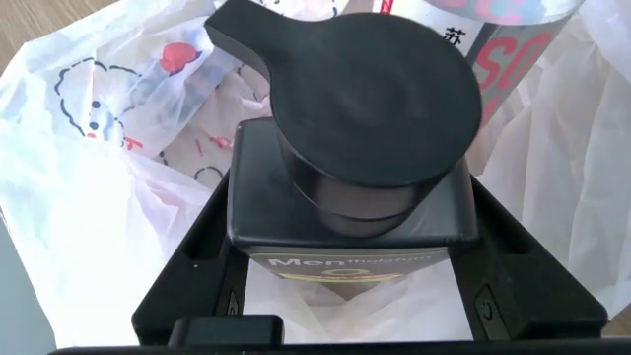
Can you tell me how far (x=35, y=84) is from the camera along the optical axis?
0.16 meters

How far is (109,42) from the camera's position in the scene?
181mm

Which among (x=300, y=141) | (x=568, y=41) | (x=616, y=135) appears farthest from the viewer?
(x=568, y=41)

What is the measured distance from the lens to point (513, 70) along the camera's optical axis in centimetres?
9.3

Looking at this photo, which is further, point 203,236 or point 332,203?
point 203,236

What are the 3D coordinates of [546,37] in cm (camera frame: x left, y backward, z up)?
(-6.3, -8.6, 3.7)

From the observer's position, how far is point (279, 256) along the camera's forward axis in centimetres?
8.0

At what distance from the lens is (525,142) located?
17.9 centimetres

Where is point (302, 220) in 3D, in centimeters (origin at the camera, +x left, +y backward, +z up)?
(0.2, -6.8, -0.9)

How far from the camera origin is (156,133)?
0.21 m

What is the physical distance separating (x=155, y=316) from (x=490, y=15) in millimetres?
102

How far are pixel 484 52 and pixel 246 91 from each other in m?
0.17

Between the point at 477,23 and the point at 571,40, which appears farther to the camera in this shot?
the point at 571,40

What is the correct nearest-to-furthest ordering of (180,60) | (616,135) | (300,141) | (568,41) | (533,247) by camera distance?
(300,141) < (533,247) < (616,135) < (568,41) < (180,60)

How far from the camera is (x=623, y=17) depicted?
0.418ft

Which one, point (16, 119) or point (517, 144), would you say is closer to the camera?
point (16, 119)

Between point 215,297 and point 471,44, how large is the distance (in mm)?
88

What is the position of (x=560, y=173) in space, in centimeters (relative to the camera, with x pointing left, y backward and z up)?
(-11.4, -14.6, 0.1)

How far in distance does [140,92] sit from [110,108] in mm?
20

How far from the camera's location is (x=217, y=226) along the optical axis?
0.09 meters

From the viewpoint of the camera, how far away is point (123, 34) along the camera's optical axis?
0.604 feet

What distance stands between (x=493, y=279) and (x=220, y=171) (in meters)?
0.18

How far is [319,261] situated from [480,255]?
0.04 meters
